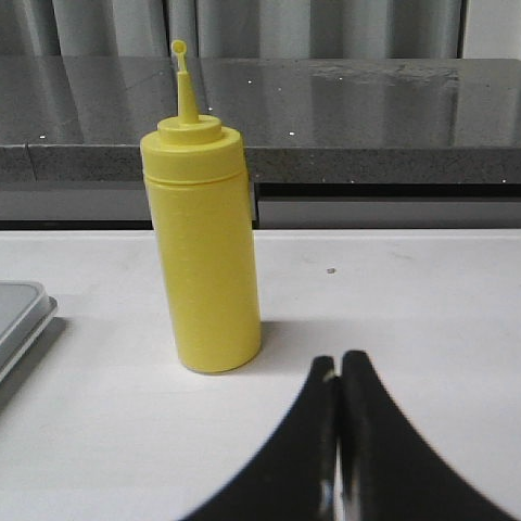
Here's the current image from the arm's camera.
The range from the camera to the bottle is 31.0 centimeters.
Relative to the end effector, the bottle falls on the left.
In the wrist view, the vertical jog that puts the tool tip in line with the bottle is 0.6 centimeters up.
